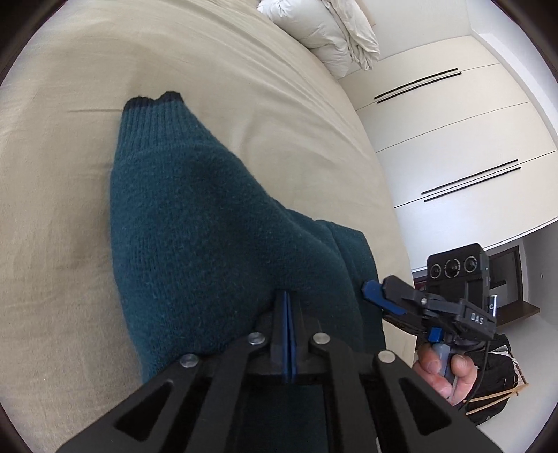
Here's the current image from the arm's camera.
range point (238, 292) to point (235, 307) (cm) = 0.7
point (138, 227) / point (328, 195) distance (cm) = 23.5
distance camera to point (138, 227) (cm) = 7.2
